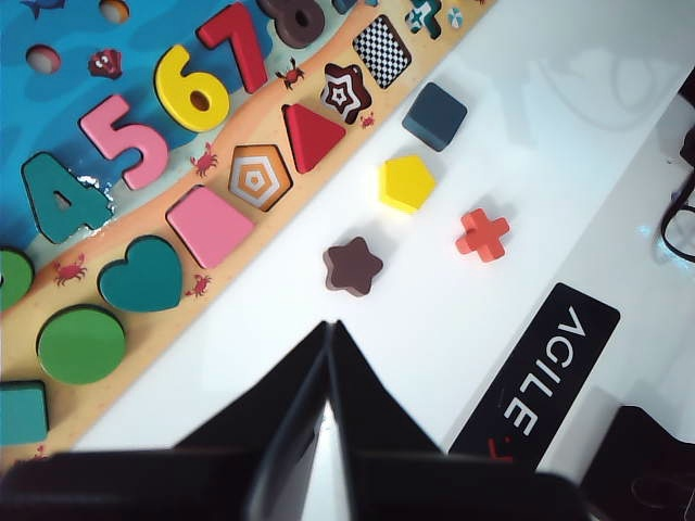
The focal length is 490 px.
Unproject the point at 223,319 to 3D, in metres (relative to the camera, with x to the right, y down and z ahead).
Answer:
(-0.069, 0.030, 0.254)

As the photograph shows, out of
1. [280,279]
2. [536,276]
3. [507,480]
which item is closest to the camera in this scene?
[507,480]

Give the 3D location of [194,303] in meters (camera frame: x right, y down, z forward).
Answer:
(-0.081, 0.021, 0.246)

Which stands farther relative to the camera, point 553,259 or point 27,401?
point 553,259

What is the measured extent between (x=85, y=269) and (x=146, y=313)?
33 millimetres

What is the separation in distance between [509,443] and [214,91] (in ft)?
0.881

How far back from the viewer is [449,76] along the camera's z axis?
0.330 m

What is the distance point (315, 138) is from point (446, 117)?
92mm

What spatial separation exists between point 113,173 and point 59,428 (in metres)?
0.116

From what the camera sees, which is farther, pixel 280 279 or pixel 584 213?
pixel 584 213

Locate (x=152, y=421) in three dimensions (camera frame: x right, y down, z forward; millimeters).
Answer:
(-97, 76, 235)

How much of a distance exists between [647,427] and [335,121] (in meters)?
0.320

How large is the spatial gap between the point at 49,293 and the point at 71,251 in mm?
20

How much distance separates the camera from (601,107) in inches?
14.86

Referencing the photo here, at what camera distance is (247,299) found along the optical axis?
0.260 m

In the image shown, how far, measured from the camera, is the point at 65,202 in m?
0.211

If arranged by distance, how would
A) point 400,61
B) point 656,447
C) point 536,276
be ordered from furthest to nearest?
1. point 656,447
2. point 536,276
3. point 400,61

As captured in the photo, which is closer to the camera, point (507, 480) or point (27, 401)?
point (507, 480)

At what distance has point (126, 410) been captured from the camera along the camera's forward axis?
0.763 feet

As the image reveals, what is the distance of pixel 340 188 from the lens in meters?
0.289

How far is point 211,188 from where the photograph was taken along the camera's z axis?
0.247 m

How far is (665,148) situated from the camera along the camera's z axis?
1.300ft

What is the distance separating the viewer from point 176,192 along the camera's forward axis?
0.238 m
